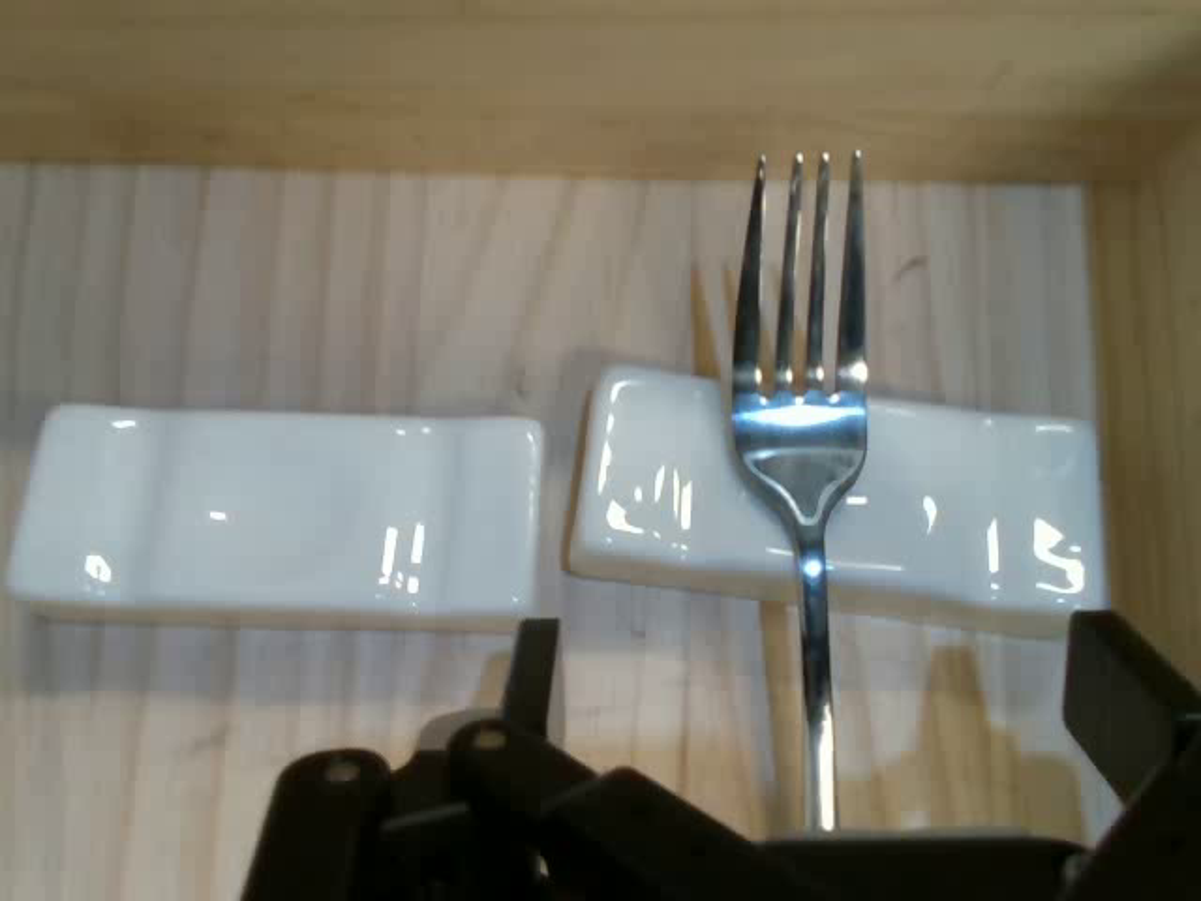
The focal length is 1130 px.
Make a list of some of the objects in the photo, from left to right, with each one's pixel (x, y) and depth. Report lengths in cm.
1. white ceramic cutlery rest: [141, 515]; 22.8 cm
2. silver metal fork: [802, 449]; 22.3 cm
3. white ceramic cutlery rest: [952, 517]; 22.8 cm

